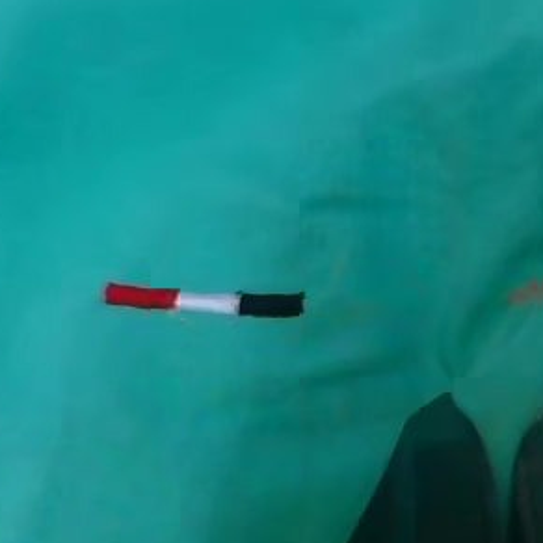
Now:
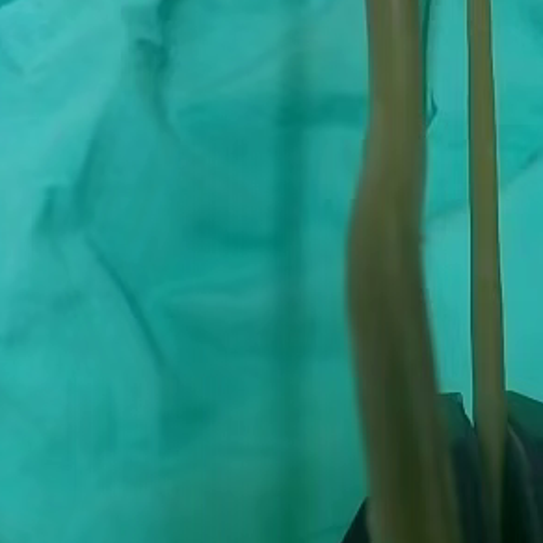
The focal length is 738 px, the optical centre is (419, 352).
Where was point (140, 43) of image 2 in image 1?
out of view
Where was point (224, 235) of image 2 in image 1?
out of view
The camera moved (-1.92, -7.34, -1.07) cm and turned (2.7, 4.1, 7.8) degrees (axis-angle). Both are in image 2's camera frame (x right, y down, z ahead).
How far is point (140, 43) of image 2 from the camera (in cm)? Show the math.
Same point in image 1: out of view, so can't triangulate
Estimated depth ≈ 17.0 cm
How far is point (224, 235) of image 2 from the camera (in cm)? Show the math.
Same point in image 1: out of view, so can't triangulate
Estimated depth ≈ 17.0 cm
